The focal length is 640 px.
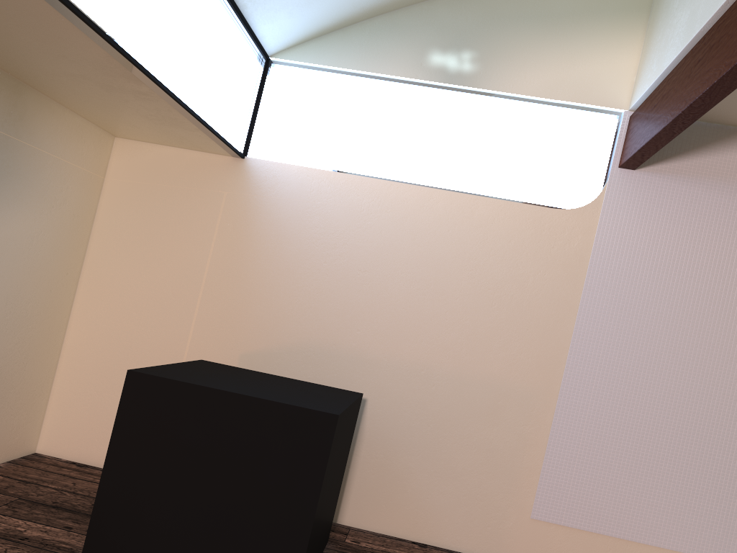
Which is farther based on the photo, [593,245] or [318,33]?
[318,33]

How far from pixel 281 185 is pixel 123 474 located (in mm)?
1830

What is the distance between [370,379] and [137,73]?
6.31 feet

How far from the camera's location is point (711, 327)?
3.36m

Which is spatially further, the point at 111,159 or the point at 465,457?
the point at 111,159

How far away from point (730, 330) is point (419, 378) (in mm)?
1650

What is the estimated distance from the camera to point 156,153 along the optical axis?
3.76 meters

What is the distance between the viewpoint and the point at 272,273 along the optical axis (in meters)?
3.63

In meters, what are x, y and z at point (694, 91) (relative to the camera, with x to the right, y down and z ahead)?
(1.26, -0.81, 2.46)

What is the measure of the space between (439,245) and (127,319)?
1.85m

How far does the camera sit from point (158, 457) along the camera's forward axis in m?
2.51

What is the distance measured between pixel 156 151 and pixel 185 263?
27.3 inches

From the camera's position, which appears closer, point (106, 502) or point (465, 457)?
point (106, 502)

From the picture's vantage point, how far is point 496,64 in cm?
360

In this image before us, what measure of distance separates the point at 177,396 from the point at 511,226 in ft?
6.54

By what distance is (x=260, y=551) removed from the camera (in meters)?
2.47

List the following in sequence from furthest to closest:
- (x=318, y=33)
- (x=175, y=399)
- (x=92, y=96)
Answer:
(x=318, y=33) > (x=92, y=96) > (x=175, y=399)

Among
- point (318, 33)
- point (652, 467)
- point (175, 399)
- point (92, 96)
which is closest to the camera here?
point (175, 399)

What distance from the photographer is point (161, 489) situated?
8.25 feet

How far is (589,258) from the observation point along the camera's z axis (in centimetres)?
345

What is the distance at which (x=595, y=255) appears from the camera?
11.3ft

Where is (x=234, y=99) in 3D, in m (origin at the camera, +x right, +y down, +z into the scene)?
(-0.73, -1.11, 3.51)

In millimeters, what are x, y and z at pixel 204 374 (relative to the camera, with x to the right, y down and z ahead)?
(-727, 320, 2830)
